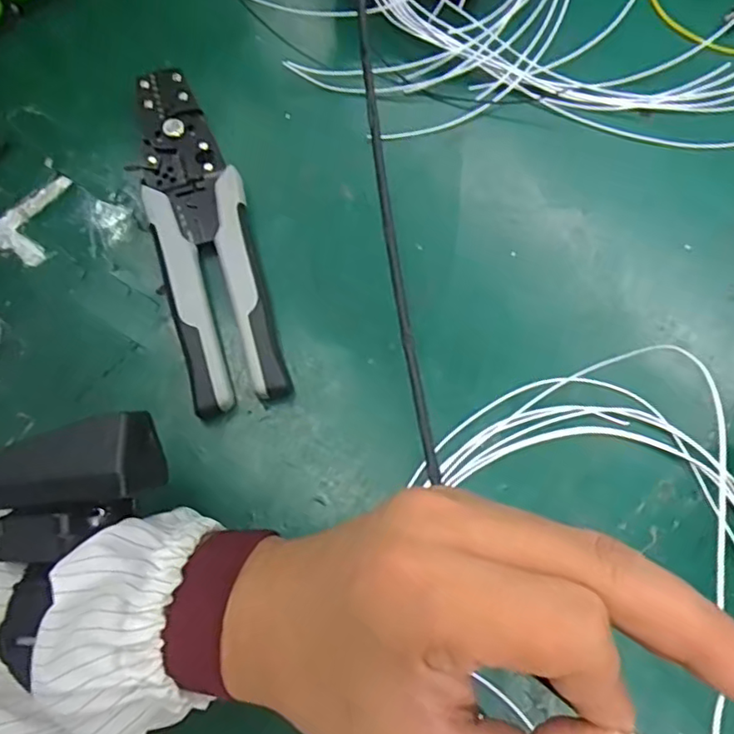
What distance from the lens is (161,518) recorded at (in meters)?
0.223

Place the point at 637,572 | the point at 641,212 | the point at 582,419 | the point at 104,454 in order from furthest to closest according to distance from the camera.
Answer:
the point at 641,212 → the point at 582,419 → the point at 104,454 → the point at 637,572

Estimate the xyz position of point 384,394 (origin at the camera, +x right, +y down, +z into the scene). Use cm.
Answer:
(0.9, 1.4, 30.3)

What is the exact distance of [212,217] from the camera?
12.51 inches

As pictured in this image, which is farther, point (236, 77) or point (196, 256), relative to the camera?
point (236, 77)

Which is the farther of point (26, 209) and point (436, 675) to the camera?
point (26, 209)

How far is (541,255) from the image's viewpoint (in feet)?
1.069

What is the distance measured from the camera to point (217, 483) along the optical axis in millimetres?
285

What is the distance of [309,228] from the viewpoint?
324mm

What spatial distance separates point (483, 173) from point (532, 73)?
0.071 metres

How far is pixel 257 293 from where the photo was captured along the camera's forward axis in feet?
0.987

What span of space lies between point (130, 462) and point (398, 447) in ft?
0.434

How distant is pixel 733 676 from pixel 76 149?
1.217ft

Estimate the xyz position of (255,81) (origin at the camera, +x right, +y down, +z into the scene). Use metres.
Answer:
(-0.066, -0.169, 0.357)

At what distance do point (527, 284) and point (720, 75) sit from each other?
0.174 m

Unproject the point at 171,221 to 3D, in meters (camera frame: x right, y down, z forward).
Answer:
(-0.101, -0.075, 0.313)

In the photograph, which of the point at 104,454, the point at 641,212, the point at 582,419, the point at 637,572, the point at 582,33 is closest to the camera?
the point at 637,572

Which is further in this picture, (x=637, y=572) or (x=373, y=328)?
(x=373, y=328)

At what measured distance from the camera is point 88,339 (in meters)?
0.305

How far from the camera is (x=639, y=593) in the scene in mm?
146

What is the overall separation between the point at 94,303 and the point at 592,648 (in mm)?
280

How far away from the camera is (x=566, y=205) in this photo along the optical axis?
334mm

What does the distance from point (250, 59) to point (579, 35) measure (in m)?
0.199
